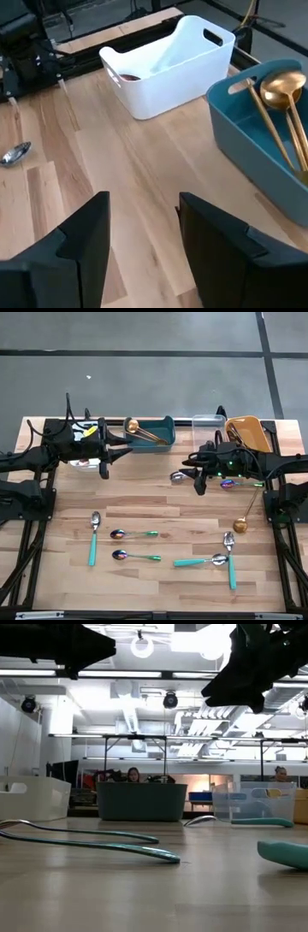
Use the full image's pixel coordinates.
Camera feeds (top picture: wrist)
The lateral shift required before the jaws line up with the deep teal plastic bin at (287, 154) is 20.3 cm to the right.
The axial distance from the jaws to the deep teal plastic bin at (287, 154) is 23.7 cm.
